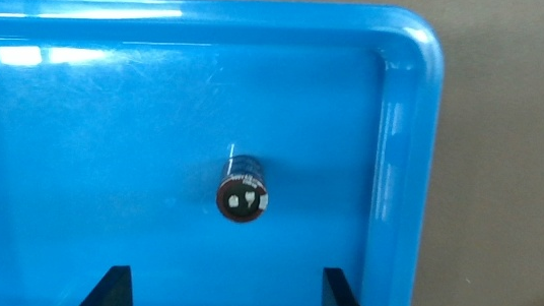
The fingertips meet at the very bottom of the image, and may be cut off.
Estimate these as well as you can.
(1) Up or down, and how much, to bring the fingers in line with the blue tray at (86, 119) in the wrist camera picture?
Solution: Up by 71 millimeters
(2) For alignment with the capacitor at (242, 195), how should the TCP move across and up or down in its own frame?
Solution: Right by 5 millimeters, up by 28 millimeters
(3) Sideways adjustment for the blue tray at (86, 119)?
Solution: Left by 101 millimeters
